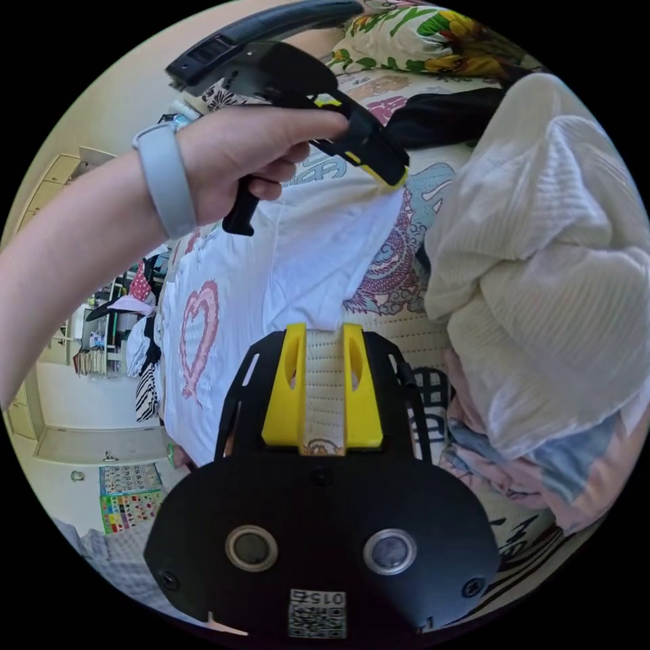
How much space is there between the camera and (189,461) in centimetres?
128.2

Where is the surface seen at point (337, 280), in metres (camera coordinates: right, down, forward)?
(0.009, -0.046, 0.171)

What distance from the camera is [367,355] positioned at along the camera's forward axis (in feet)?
0.308

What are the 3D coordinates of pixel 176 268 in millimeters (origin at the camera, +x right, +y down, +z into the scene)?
(-534, -218, 528)

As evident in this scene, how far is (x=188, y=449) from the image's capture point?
0.365 meters

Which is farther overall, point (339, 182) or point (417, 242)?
point (339, 182)

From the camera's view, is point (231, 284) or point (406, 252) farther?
point (231, 284)

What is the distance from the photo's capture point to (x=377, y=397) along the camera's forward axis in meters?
0.073

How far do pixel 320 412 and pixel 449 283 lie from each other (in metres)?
0.147

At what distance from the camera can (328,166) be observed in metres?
0.196

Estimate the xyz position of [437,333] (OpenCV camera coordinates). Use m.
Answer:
(0.080, 0.002, 0.126)

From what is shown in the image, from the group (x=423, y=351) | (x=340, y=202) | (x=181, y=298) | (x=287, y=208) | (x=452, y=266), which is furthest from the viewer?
(x=181, y=298)

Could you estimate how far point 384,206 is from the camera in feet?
0.508

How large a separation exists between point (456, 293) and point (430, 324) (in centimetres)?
6.1

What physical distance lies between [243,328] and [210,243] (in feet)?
0.850

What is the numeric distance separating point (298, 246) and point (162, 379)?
0.702m

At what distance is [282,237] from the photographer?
218 mm

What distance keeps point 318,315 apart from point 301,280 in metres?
0.045

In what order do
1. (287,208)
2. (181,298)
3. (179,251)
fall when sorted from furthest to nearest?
(179,251)
(181,298)
(287,208)

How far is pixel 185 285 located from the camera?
428 mm

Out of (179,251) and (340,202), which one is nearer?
(340,202)

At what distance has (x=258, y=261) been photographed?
0.238 meters

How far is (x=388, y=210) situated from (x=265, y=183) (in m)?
0.110
